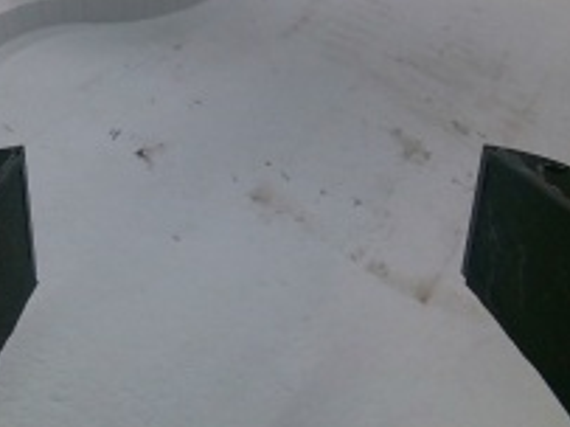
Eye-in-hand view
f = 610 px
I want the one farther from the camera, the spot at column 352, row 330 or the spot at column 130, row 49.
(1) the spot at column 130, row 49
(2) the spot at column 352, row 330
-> 1
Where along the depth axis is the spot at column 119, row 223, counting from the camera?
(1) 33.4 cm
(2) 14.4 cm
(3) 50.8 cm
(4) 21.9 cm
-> 4
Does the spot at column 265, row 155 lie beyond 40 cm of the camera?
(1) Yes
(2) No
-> 2
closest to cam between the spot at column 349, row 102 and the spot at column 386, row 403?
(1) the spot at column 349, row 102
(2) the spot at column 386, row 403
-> 2
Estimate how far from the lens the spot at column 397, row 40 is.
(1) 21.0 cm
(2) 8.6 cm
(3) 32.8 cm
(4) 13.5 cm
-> 3
